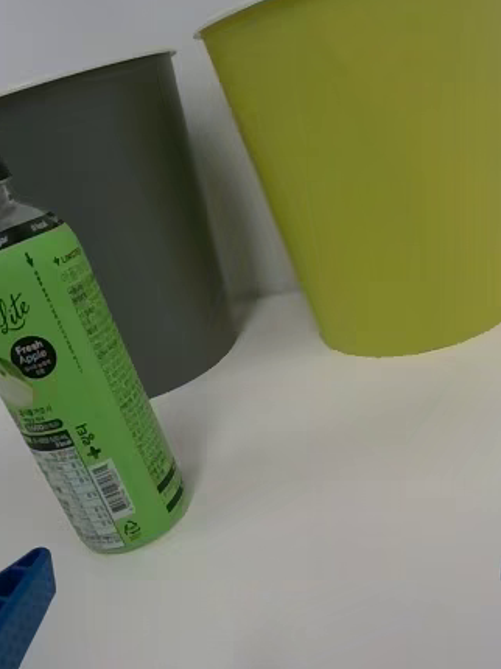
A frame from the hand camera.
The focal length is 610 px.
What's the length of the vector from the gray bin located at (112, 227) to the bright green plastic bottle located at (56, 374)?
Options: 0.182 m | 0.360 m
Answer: 0.182 m
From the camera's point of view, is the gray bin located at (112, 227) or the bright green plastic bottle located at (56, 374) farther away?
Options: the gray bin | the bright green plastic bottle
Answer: the gray bin
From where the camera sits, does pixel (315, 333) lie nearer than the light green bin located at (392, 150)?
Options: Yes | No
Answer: No
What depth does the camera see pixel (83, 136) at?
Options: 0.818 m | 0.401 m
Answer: 0.401 m
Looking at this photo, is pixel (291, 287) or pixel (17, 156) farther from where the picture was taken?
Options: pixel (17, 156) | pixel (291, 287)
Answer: pixel (291, 287)
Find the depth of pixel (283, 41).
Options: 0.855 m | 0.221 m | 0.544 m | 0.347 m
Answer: 0.347 m
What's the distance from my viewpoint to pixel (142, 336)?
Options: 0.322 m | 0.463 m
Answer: 0.463 m
